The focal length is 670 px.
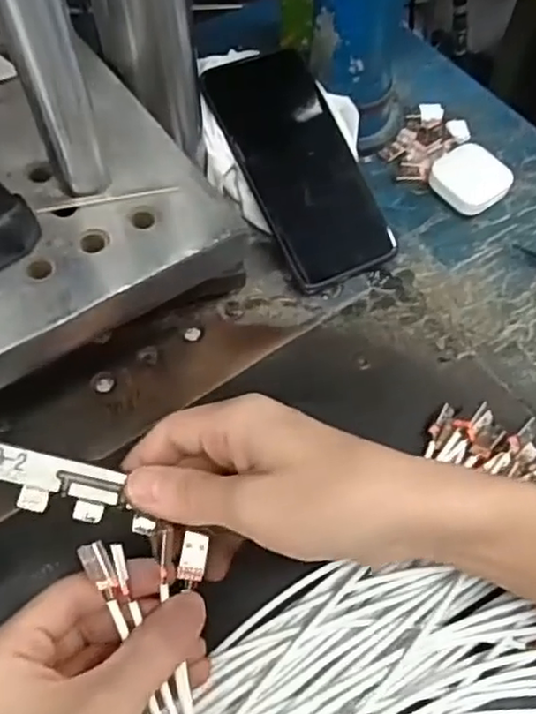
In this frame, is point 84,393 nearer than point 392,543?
No

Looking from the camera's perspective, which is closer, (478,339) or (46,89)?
(46,89)

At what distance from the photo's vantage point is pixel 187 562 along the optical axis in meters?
0.309

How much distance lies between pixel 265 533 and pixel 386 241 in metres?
0.251

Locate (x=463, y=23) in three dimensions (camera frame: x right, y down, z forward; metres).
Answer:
(0.418, -0.714, 1.396)

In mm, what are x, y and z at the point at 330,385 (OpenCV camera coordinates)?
(39, 17, 406)

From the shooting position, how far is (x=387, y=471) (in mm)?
276

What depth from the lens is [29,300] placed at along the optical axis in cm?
28.7

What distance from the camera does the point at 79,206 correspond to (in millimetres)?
310

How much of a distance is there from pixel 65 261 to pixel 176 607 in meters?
0.157

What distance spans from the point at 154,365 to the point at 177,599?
0.154 m

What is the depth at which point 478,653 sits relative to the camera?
1.037 feet

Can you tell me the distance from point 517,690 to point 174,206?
28.2 cm

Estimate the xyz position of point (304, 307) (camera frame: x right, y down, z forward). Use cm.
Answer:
(2.4, -3.2, 42.7)

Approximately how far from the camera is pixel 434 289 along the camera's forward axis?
1.425ft

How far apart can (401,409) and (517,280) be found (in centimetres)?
13.0

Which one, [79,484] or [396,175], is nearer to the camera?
[79,484]

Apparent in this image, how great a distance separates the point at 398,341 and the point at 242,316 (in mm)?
100

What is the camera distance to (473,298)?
43.1 centimetres

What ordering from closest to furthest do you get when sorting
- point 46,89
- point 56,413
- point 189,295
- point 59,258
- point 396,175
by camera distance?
1. point 46,89
2. point 59,258
3. point 56,413
4. point 189,295
5. point 396,175

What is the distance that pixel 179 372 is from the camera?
15.94 inches

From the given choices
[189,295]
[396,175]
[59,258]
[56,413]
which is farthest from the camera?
[396,175]

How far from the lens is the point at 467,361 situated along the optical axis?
16.07 inches
